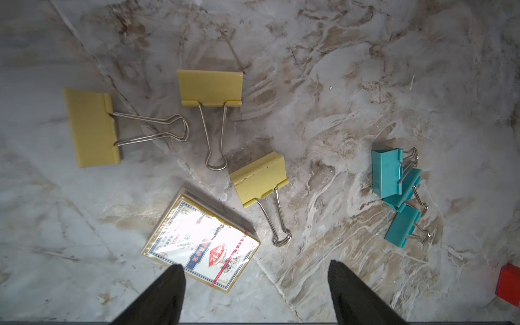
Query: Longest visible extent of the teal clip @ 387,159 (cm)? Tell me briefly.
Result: Roughly 5.1 centimetres.
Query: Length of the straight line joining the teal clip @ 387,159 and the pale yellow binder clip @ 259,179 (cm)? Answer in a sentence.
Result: It's about 14.8 centimetres.
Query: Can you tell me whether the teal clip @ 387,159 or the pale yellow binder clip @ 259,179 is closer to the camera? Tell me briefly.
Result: The pale yellow binder clip, it seems.
